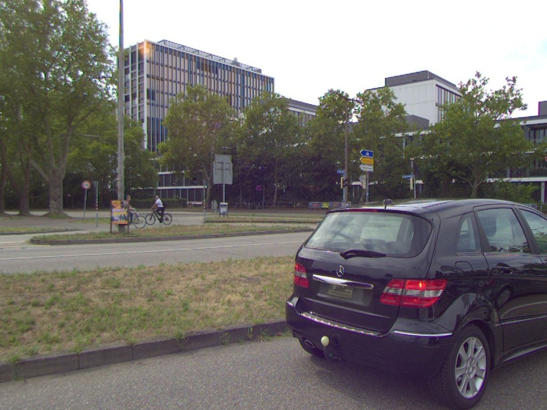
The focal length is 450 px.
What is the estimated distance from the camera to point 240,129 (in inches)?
2220

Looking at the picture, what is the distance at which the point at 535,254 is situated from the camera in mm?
4147

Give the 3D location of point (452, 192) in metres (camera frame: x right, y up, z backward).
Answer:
(17.67, 1.15, -44.48)

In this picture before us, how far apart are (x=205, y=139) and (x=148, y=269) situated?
5836cm

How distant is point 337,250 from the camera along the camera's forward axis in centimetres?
375

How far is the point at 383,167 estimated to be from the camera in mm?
50203

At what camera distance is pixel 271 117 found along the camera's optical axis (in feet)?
176

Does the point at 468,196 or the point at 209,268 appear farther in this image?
the point at 468,196

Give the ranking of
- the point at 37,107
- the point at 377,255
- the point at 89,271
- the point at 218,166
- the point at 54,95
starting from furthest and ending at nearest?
the point at 54,95, the point at 37,107, the point at 218,166, the point at 89,271, the point at 377,255

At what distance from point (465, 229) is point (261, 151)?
52.0 metres

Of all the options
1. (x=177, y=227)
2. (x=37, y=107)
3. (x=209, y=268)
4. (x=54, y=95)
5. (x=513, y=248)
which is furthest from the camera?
(x=54, y=95)

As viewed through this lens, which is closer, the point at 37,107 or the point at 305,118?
the point at 37,107

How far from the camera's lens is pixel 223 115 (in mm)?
65132

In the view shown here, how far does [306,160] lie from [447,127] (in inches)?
722

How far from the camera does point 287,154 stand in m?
52.7

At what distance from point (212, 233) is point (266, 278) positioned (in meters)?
11.1

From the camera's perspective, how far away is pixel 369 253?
11.8 ft

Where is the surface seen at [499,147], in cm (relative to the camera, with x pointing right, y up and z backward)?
(1987, 485, -3951)

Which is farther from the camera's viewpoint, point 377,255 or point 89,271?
point 89,271

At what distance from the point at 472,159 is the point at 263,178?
25367mm

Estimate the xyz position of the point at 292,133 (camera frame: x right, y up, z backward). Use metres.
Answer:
(2.50, 8.93, -58.37)

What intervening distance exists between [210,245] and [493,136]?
132ft

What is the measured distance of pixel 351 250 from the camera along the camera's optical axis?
3.76 m
